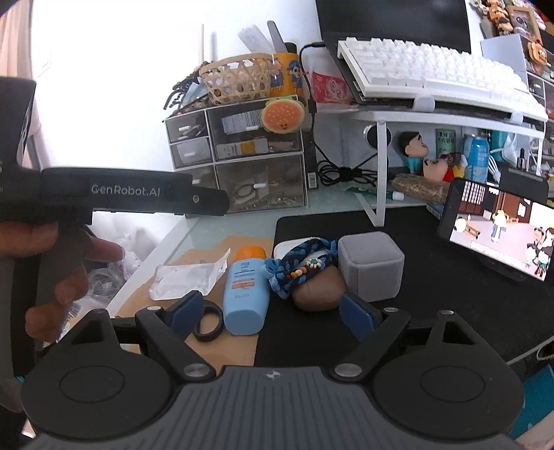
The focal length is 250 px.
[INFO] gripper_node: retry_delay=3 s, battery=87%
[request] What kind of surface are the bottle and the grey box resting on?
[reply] A desk or tabletop
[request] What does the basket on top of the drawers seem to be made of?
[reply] Woven wicker
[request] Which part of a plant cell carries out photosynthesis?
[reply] The chloroplast
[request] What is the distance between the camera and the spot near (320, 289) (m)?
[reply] approximately 0.195m
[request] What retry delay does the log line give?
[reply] The retry delay is 3 s.
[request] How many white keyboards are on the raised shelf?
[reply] One
